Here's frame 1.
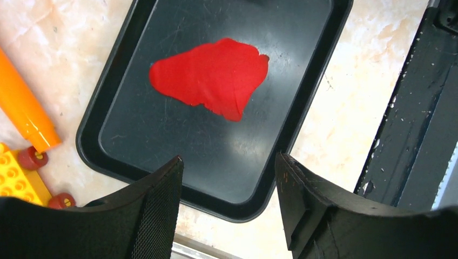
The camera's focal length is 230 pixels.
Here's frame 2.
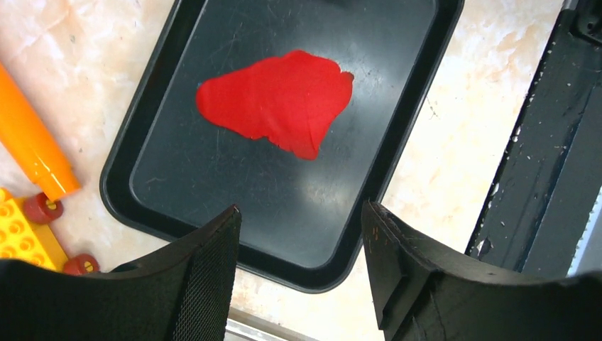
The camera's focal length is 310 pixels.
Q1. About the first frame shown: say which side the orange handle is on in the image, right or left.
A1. left

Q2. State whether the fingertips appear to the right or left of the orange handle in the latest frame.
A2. right

